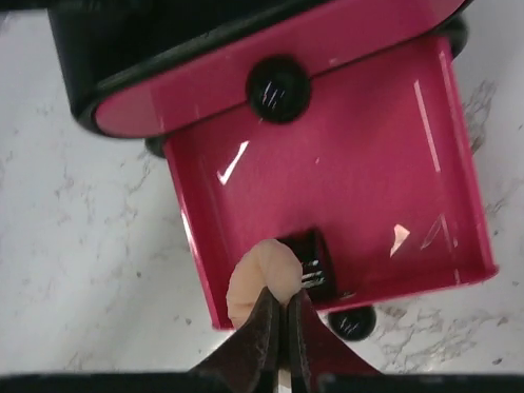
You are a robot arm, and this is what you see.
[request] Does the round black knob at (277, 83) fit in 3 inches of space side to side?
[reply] yes
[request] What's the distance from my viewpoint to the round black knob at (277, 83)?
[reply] approx. 6.9 inches
